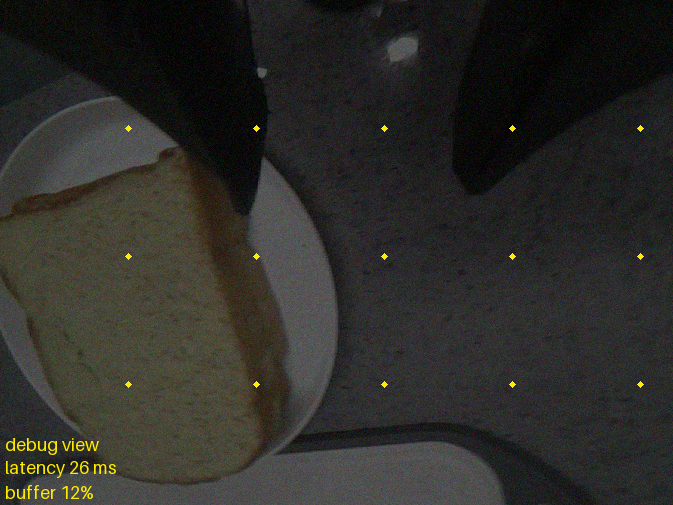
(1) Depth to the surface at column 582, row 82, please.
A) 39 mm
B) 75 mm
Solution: B) 75 mm
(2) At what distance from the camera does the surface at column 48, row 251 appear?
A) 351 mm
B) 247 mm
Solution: B) 247 mm
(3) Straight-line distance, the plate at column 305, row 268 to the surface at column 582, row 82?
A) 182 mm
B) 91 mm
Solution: A) 182 mm
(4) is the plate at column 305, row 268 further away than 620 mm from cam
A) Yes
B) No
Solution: B) No
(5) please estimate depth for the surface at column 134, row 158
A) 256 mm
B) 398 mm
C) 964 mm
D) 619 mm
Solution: A) 256 mm
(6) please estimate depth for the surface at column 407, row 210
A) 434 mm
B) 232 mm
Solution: B) 232 mm
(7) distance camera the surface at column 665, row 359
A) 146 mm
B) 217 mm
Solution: B) 217 mm
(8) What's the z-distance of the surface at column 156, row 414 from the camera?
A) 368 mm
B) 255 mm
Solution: B) 255 mm
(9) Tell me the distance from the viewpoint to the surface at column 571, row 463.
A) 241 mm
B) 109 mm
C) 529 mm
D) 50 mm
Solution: A) 241 mm
